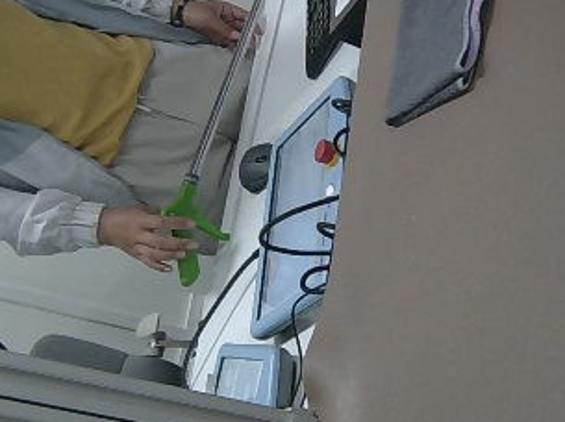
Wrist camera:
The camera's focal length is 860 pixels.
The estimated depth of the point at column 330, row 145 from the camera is 101.3 cm.
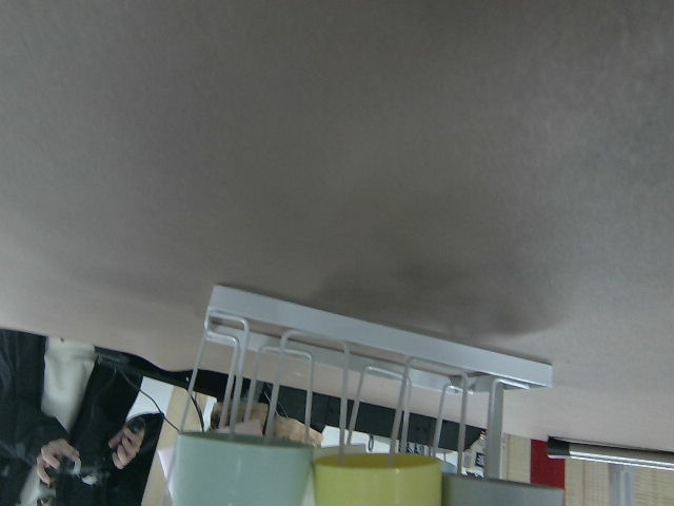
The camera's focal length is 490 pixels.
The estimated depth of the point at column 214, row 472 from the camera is 23.8 cm.
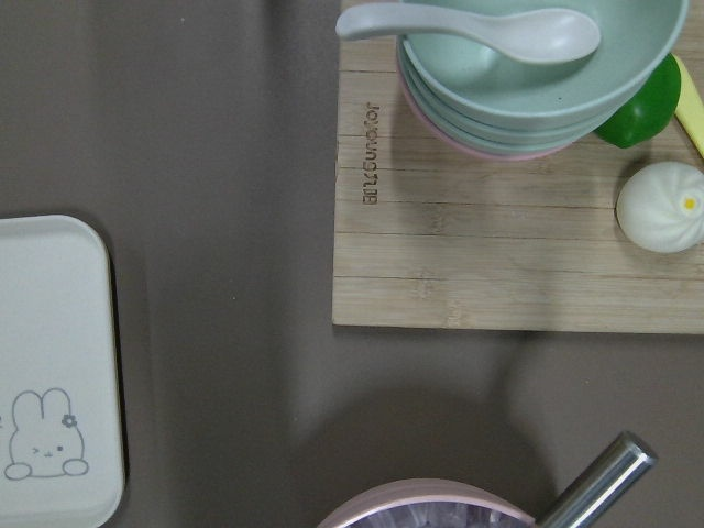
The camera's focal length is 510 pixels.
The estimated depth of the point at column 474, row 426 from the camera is 36.3 cm.
